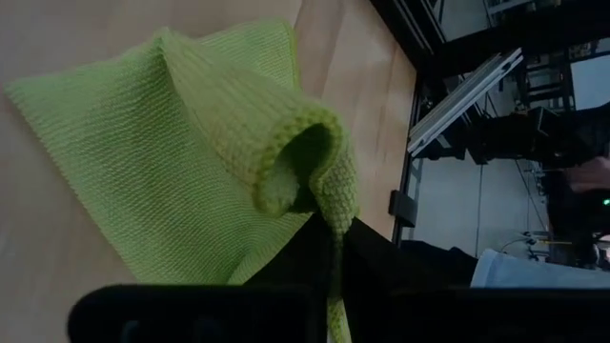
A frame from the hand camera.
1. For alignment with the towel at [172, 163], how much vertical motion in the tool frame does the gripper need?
up: 0.8 centimetres
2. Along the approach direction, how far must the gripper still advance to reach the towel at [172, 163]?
4.9 centimetres
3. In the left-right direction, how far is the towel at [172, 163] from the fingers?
left: 7.8 centimetres
